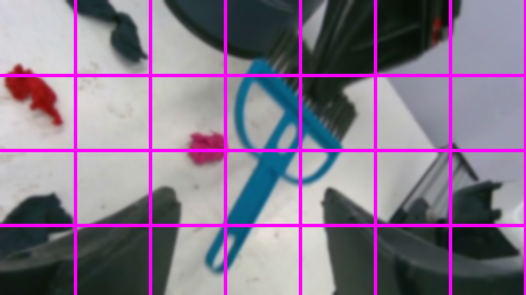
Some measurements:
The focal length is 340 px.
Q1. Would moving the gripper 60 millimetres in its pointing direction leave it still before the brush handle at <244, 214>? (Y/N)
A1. N

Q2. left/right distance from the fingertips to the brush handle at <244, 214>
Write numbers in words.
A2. left five millimetres

